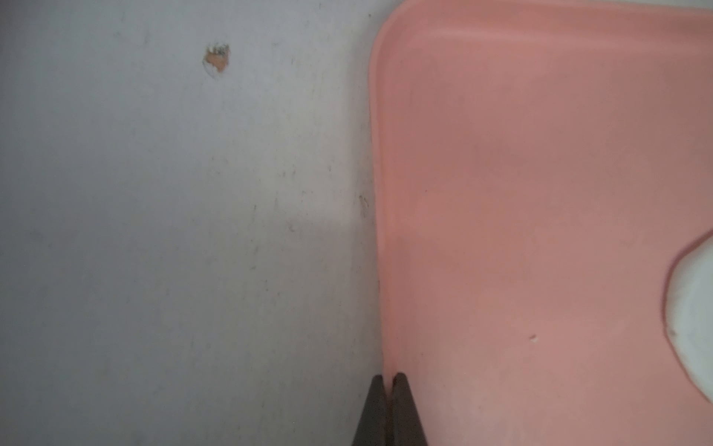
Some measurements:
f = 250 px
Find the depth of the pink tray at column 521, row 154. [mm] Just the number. 112
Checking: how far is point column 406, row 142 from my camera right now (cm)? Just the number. 10.9
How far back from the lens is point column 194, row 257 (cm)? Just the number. 9.6
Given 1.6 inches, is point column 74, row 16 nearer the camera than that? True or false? false
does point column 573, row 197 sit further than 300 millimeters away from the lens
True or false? false
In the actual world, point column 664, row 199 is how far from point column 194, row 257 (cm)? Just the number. 20.4
